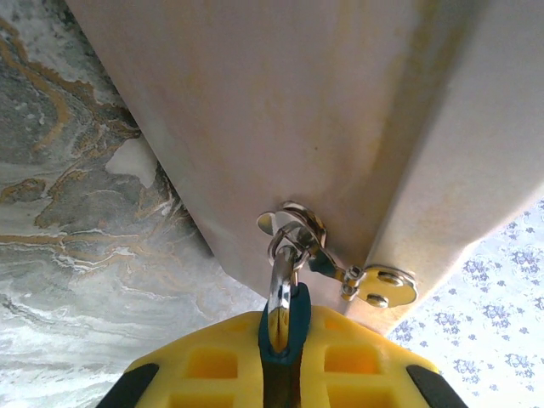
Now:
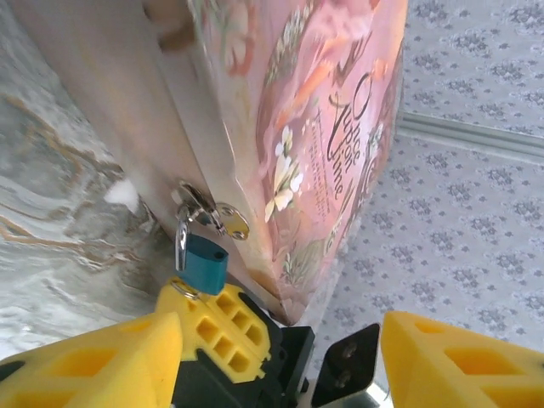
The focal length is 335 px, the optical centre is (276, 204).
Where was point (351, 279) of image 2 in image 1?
hidden
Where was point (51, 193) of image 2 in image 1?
[9, 154]
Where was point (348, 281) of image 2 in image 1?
hidden
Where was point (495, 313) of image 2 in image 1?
[501, 308]
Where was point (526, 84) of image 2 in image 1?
out of view
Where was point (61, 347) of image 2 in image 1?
on the gripper
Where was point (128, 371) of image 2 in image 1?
on the gripper
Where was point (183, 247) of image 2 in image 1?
moved
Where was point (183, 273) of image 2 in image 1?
moved
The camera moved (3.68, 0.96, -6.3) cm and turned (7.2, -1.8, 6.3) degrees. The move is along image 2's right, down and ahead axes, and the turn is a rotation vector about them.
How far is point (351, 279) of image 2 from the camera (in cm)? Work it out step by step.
In image 1: hidden, so can't triangulate
Depth by eye: about 75.3 cm
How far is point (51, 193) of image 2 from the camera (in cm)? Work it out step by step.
In image 1: (9, 154)
Lens distortion: small
Without the rotation = (9, 154) rotated by (-7.2, 1.8, -6.3) degrees = (26, 225)
Parallax in y = 225 - 193 = 32 px
Pixels from centre = 225 - 204 = 21 px
Depth = (focal length * move down - pixels from centre * move ahead) / parallax = (335 * 0.96 - 21 * (-6.3)) / 32 = (321.6 - (-132.3)) / 32 = 453.9 / 32 = 14.2 cm
